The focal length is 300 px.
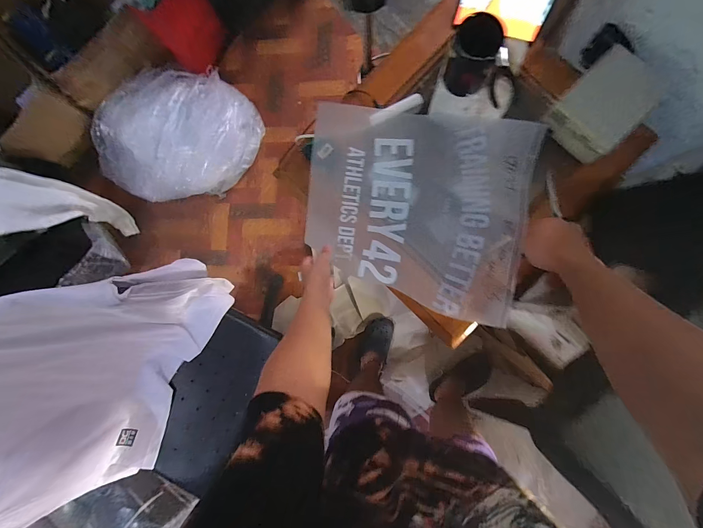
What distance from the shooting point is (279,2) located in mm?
1296

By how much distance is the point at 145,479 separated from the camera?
1.034 metres

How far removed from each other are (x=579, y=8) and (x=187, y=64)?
1.466 metres

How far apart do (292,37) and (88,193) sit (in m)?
1.117

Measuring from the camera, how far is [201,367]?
0.791m

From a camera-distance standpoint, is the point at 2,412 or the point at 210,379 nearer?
the point at 2,412

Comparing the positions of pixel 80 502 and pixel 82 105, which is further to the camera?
pixel 82 105

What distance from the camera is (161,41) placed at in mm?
1234

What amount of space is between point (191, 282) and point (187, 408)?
14.12 inches

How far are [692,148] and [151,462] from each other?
4.746 ft

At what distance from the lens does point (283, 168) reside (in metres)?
0.707

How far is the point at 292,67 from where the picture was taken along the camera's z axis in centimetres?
138.4

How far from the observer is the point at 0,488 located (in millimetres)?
552

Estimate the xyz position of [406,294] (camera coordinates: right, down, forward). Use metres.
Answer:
(0.125, 0.068, 0.669)

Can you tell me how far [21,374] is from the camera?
56.6 centimetres

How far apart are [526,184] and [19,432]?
115.9 cm

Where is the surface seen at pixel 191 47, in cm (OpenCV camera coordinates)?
(-71.5, -97.0, 132.5)

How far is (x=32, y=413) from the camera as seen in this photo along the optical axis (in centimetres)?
61.2

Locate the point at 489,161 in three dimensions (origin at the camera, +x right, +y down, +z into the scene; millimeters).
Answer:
(294, -217, 630)

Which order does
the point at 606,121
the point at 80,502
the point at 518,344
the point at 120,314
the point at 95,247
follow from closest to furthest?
the point at 606,121 → the point at 120,314 → the point at 518,344 → the point at 80,502 → the point at 95,247

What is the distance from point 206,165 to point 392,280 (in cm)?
93.7

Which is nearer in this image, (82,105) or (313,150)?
(313,150)

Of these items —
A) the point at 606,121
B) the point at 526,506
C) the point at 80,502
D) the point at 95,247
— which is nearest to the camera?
the point at 526,506
